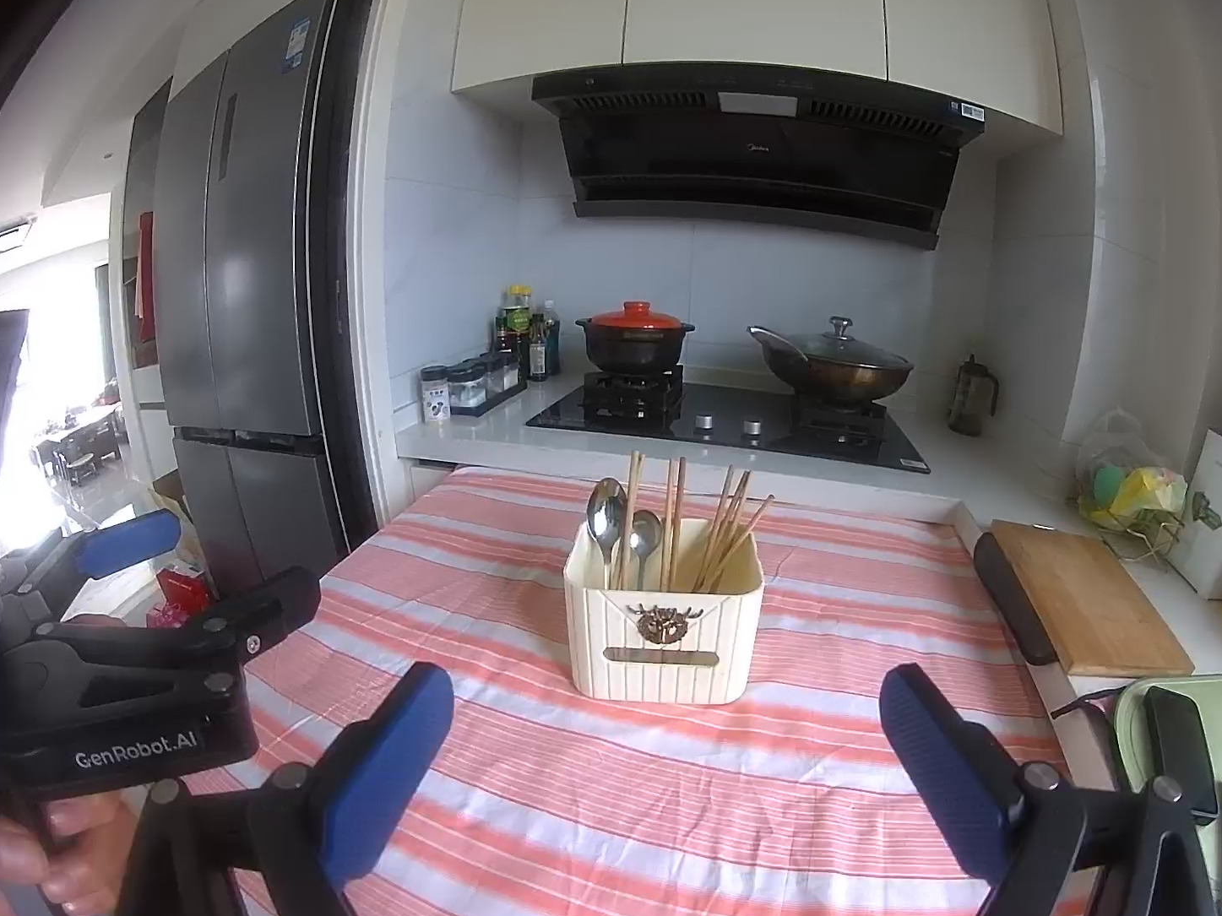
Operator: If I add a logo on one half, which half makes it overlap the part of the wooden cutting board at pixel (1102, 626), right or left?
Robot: right
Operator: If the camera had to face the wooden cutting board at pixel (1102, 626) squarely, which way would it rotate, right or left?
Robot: right
